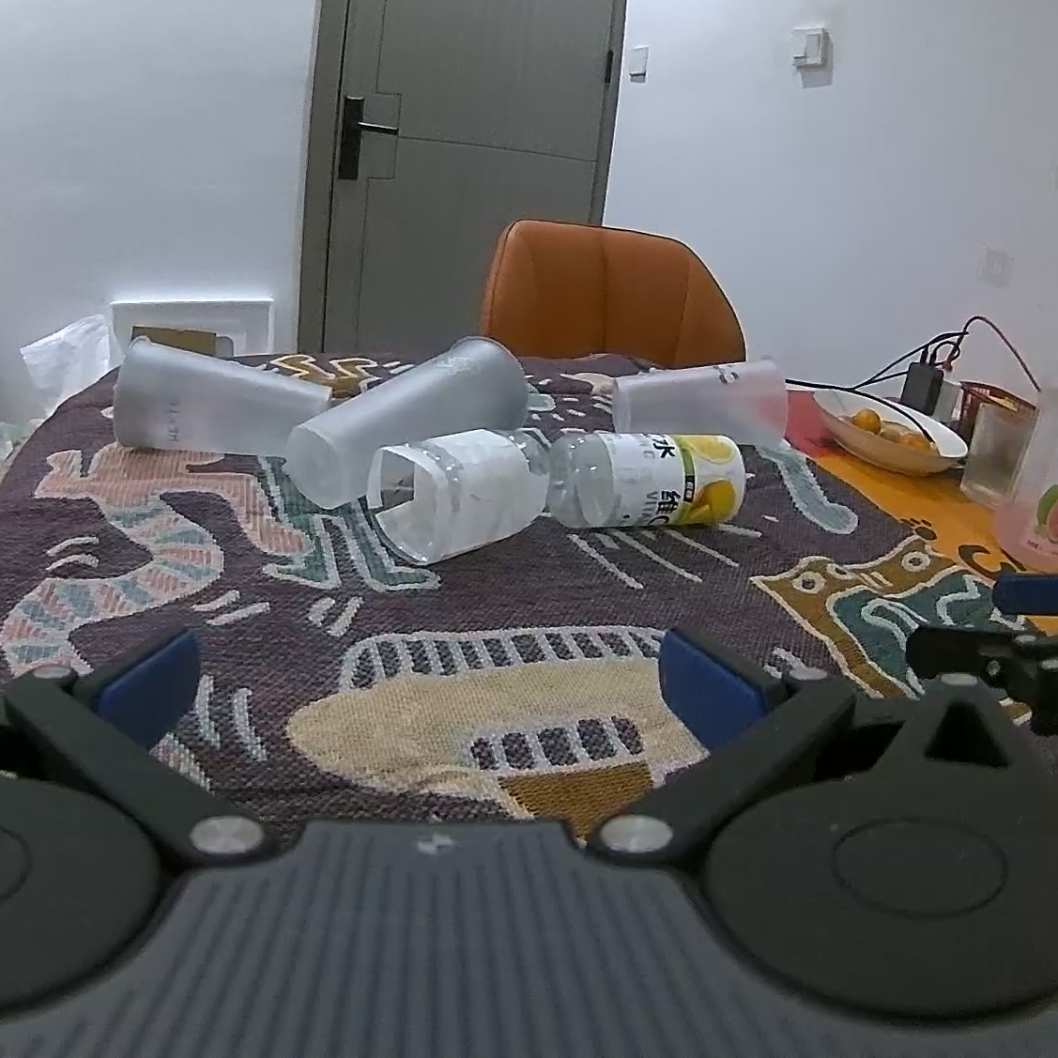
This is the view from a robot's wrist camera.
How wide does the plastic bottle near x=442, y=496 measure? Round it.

Roughly 7 cm

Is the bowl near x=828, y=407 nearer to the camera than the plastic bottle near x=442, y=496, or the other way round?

The plastic bottle

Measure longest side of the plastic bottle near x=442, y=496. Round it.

Roughly 11 cm

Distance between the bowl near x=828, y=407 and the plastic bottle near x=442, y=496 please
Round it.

Roughly 58 cm

